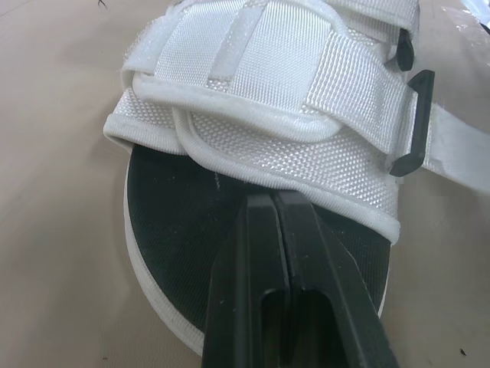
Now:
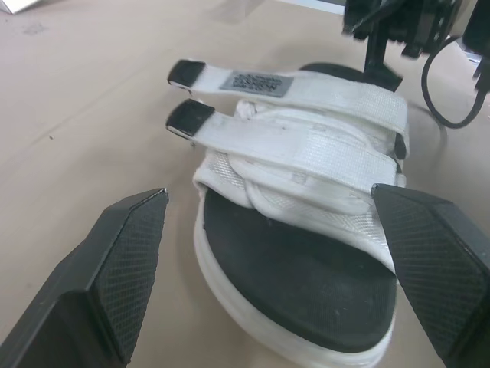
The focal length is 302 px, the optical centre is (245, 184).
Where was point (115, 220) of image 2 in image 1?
on the gripper
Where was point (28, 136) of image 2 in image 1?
out of view
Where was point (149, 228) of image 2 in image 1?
on the gripper
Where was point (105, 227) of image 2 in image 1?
on the gripper
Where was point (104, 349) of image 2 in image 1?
on the gripper
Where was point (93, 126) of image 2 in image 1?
out of view
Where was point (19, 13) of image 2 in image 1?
out of view
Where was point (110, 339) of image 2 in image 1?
on the gripper
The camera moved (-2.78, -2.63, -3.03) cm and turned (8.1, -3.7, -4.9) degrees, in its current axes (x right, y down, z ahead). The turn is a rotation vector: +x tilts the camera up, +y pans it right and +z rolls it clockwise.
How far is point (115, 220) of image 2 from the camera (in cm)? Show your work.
In image 1: it moves with the camera, so can't triangulate
Estimated depth ≈ 7.0 cm
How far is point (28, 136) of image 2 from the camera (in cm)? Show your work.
In image 1: out of view, so can't triangulate
Estimated depth ≈ 21.5 cm
